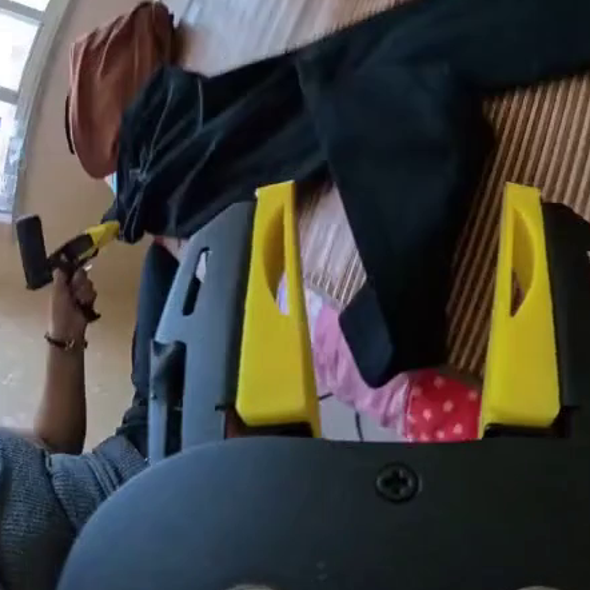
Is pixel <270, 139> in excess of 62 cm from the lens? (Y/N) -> N
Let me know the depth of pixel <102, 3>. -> 123.2 cm
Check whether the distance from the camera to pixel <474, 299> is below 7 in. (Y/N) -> N
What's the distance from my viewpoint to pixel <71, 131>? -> 76.8 cm
